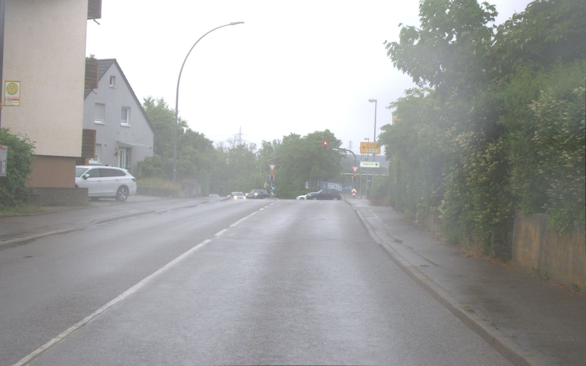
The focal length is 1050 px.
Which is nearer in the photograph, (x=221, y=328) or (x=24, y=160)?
(x=221, y=328)

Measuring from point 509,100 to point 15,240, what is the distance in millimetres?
10354

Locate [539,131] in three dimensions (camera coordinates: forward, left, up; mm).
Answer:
(14597, -3462, 666)

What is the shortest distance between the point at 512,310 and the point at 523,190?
4906mm

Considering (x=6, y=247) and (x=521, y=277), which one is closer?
(x=521, y=277)

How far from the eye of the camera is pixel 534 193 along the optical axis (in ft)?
49.8

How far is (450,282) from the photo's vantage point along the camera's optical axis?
45.1ft

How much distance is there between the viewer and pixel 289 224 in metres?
29.8

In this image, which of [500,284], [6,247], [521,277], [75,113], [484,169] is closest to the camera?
[500,284]

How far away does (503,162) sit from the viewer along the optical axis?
17327 mm

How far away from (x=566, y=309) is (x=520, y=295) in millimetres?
1572

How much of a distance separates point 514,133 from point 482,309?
721 centimetres

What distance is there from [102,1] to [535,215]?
28.4 metres

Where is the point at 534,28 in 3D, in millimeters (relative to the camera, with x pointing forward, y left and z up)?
(16917, -3946, 2427)

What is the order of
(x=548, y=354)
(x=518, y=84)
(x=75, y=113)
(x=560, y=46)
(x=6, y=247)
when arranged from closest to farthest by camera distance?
(x=548, y=354) < (x=518, y=84) < (x=560, y=46) < (x=6, y=247) < (x=75, y=113)

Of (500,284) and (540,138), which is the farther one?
(540,138)

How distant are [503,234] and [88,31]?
2529cm

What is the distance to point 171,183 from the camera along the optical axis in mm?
56586

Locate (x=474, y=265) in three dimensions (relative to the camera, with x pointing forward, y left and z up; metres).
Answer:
(16.28, -2.85, -1.33)

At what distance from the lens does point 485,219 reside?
17.7 m

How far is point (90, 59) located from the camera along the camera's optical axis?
1544 inches

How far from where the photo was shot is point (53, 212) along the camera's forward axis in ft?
100

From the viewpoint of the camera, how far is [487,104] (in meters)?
16.6
